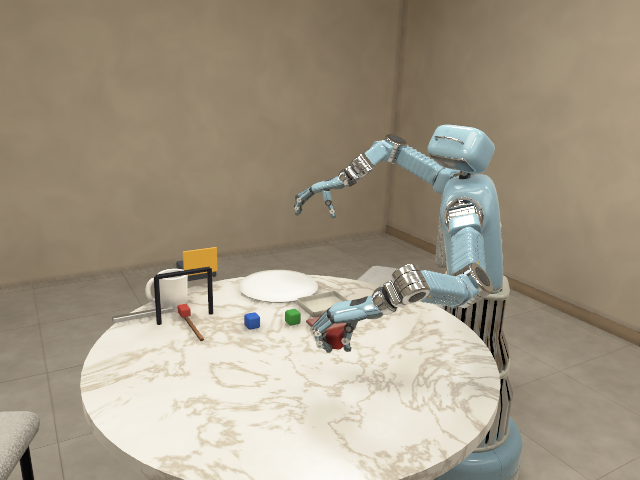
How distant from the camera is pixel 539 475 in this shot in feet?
6.99

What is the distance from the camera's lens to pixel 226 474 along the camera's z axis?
1.02 meters

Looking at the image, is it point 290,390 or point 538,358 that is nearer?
point 290,390

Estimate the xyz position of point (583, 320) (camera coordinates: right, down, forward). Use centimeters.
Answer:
(171.8, 52.5, 349.5)

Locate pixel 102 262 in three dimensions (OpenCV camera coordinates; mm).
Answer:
(-1618, 167, 3988)

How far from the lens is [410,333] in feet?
5.23

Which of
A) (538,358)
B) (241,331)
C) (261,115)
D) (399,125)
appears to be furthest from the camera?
(399,125)

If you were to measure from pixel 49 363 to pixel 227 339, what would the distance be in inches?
69.18

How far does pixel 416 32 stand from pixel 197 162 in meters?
2.15

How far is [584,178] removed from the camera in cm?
338.1

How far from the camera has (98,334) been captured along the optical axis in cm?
311.6

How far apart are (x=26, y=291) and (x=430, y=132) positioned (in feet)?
10.91

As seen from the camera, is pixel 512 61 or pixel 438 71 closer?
pixel 512 61

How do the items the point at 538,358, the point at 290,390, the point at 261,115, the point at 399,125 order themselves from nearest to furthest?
1. the point at 290,390
2. the point at 538,358
3. the point at 261,115
4. the point at 399,125

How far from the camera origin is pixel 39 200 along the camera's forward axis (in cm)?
366.0

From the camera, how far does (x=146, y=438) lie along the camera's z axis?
111.0 centimetres

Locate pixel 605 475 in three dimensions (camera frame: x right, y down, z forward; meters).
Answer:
(1.142, 0.942, 2.144)

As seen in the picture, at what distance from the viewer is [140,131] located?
3862 millimetres

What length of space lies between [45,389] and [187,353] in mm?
1547

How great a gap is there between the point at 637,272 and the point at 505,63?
167.1cm

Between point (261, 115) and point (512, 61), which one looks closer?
point (512, 61)

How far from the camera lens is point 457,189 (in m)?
1.72

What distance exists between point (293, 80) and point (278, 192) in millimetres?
924
